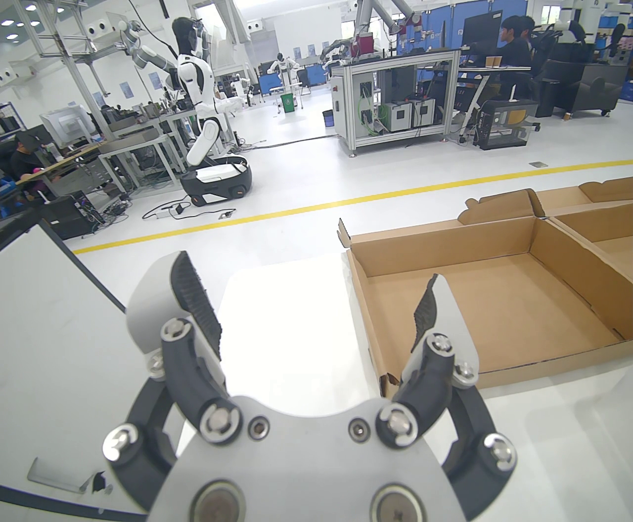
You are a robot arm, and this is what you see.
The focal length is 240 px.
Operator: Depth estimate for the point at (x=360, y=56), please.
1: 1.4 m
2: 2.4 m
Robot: 2: 2.4 m
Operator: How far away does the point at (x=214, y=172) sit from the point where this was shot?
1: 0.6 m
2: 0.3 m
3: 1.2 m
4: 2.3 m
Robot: 4: 2.3 m
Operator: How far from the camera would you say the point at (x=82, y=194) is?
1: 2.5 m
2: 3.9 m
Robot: 1: 2.5 m
